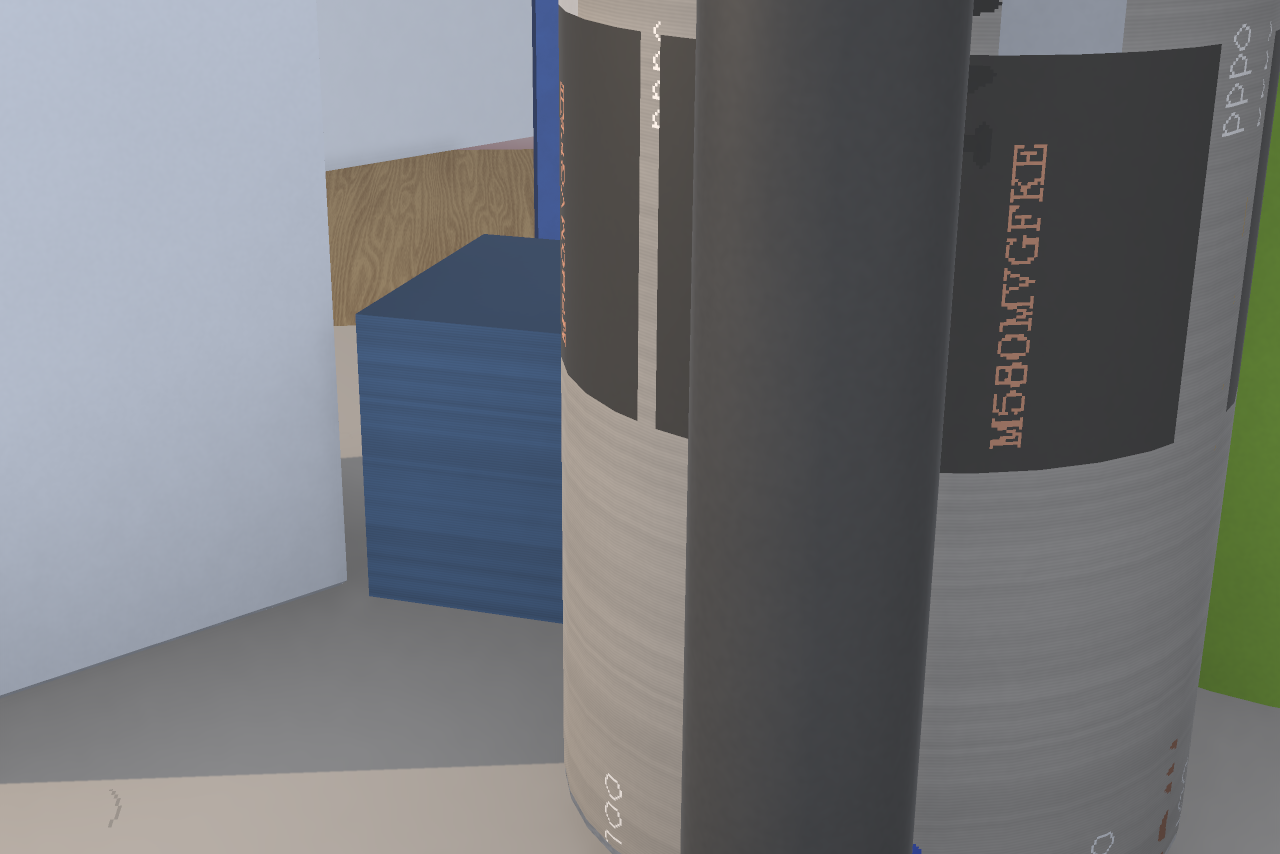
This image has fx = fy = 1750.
1. Please verify whether the lens is less than 20 centimeters from the surface at (706, 529). Write 1 for yes and 0 for no.
1
2. What is the direct line distance between the surface at (706, 529) and the surface at (653, 192) (cm)?
about 4 centimeters
3. Give me the range from the camera to the surface at (0, 105). Answer in cm.
about 19 centimeters
4. Estimate the depth separation of the surface at (423, 110) relative to the surface at (1056, 157). Answer in cm.
about 428 centimeters
